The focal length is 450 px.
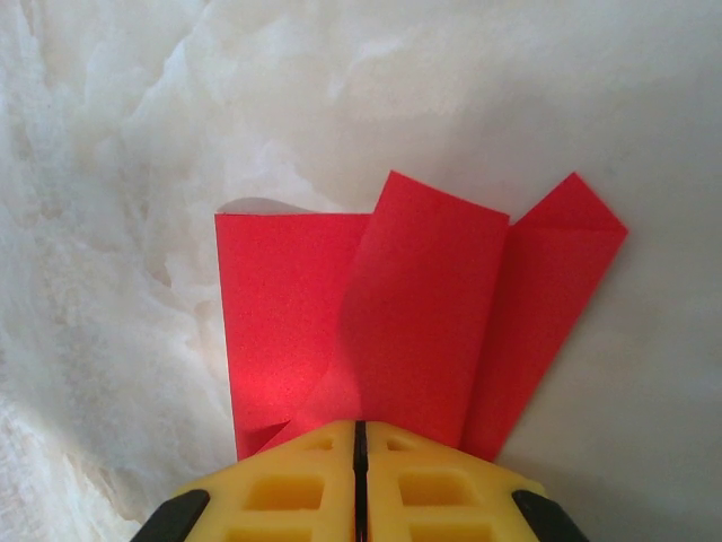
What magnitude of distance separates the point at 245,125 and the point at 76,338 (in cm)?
13.4

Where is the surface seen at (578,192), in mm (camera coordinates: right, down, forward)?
(30, -11, 61)

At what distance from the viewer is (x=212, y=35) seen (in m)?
0.098

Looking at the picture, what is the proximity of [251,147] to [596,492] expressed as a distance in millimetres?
92

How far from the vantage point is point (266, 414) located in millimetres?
111

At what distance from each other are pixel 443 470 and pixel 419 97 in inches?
2.38

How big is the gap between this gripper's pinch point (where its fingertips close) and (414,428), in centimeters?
1.4

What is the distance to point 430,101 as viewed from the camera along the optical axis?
0.072m

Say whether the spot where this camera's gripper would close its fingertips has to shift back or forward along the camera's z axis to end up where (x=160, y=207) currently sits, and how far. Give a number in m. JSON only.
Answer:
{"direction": "forward", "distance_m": 0.030}

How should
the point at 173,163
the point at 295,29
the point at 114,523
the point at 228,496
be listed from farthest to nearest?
the point at 114,523, the point at 173,163, the point at 295,29, the point at 228,496

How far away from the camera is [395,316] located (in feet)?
0.268

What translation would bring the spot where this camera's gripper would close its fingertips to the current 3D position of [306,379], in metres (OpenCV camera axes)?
(-0.013, -0.012, 0.007)

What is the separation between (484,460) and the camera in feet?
0.255

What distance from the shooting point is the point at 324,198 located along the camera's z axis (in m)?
0.089

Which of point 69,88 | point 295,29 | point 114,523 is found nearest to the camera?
point 295,29

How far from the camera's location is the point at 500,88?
0.214 ft

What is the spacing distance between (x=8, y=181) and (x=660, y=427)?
0.239 meters

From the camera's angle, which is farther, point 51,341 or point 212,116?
point 51,341

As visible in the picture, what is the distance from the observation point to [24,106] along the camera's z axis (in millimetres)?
164

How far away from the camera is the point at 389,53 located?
0.074 metres

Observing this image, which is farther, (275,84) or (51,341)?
(51,341)

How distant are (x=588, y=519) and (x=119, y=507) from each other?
19.3 cm

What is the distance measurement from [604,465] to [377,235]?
52mm

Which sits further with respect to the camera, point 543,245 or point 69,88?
point 69,88

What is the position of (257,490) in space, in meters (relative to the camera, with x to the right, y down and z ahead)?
(-0.016, 0.034, 0.069)

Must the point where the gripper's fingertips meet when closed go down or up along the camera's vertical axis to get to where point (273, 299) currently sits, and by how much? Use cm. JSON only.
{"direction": "up", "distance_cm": 3.0}

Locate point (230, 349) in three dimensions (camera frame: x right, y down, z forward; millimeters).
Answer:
(-34, 19, 114)
